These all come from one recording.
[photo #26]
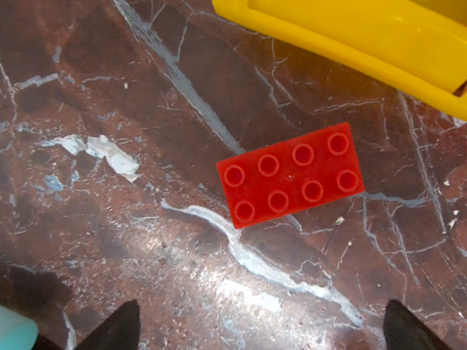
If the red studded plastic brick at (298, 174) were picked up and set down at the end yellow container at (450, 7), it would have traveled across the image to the right.
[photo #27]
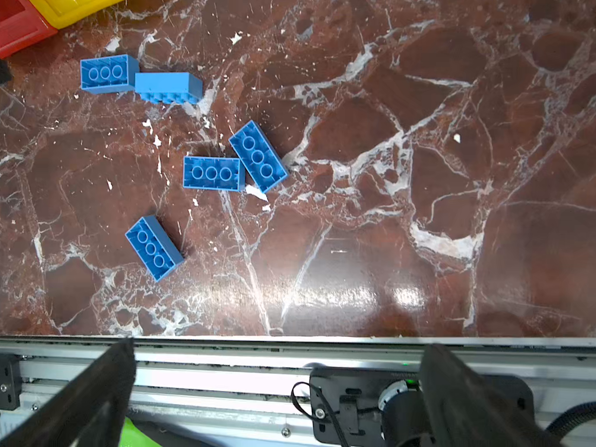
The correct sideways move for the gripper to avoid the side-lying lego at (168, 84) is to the right.
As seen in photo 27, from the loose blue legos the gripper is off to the right.
